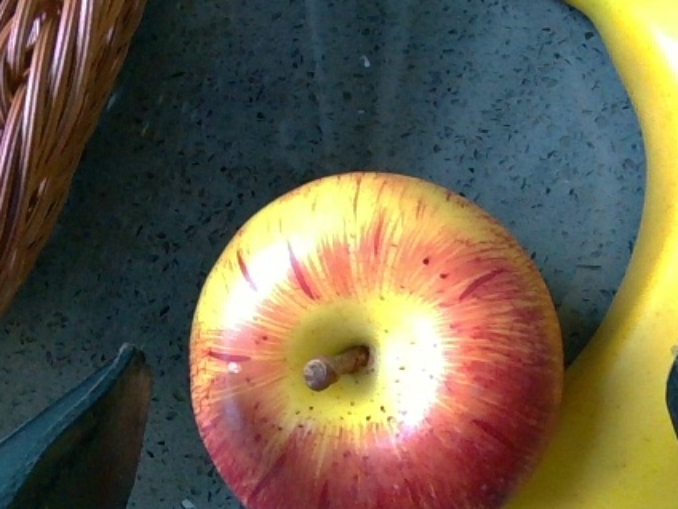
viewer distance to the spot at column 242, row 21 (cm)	19.2
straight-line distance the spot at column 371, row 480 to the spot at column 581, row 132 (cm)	12.3
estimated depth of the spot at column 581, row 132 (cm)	18.0
